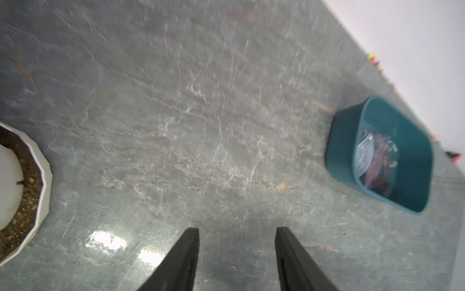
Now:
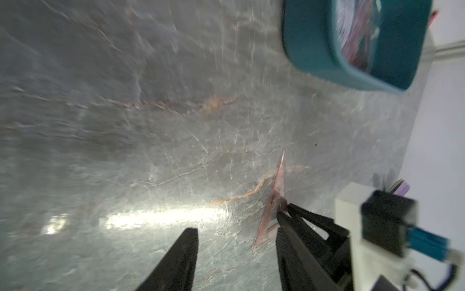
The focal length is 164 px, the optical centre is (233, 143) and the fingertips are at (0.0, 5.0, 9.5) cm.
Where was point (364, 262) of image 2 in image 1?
out of view
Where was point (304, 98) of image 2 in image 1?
[337, 196]
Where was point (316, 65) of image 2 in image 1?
[345, 180]
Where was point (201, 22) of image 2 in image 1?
[285, 148]
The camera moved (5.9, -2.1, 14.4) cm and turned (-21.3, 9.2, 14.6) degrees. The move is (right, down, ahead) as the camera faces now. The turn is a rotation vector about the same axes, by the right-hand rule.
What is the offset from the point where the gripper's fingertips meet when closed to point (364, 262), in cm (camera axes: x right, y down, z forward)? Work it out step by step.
Same point in image 1: out of view, so can't triangulate
Depth ≈ 13.3 cm
Right of the camera ≈ 10.7 cm
Down from the camera ≈ 9.1 cm
Offset = (right, down, depth) - fingertips = (10.7, 9.1, 13.3) - (0.0, 5.0, 9.5) = (10.7, 4.1, 3.8) cm
Between the fingers? no
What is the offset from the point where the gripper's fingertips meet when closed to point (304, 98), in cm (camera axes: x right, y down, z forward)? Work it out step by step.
Same point in image 1: (337, 196)
Lens distortion: small, but non-square pixels can throw off triangulation
Depth ≈ 22.5 cm
Right of the camera ≈ 9.7 cm
Down from the camera ≈ -5.8 cm
Offset = (right, down, depth) - fingertips = (9.7, -5.8, 22.5) - (0.0, 5.0, 9.5) = (9.7, -10.8, 13.0) cm
Between the fingers? no
